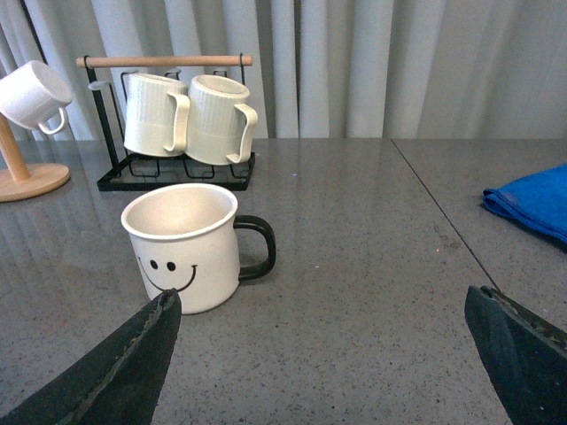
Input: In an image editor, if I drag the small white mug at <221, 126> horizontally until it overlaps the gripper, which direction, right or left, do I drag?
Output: right
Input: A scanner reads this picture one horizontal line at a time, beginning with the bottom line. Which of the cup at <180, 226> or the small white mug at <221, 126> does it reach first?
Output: the cup
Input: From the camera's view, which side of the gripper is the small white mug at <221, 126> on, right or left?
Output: left
